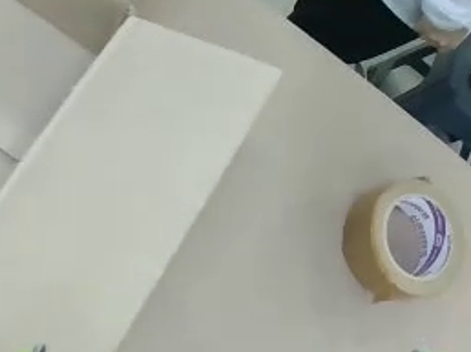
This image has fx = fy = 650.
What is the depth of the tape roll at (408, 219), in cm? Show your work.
Actual size ≈ 10.5 cm
Edge pixels: (384, 189), (420, 297)
Size in pixels = √((420 - 384)² + (297 - 189)²) = 114 px
Distance = focal length · actual size / size in pixels = 650 · 10.5 / 114 = 59.9 cm
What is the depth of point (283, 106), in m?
0.623
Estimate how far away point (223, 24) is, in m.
0.623
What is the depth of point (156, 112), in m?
0.448
